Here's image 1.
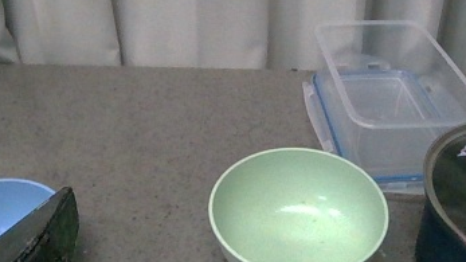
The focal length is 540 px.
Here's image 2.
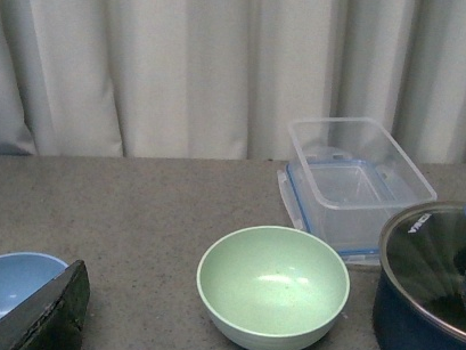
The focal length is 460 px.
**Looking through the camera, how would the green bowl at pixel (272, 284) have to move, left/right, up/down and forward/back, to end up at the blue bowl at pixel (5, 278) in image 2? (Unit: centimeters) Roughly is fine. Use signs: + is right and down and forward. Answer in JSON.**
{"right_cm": -25, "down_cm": -1, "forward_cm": -3}

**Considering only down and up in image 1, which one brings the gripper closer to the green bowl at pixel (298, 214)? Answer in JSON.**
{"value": "down"}

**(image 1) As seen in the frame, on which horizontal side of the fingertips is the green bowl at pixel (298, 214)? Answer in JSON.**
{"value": "right"}

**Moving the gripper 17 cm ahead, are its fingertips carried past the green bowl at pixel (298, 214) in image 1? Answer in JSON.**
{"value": false}

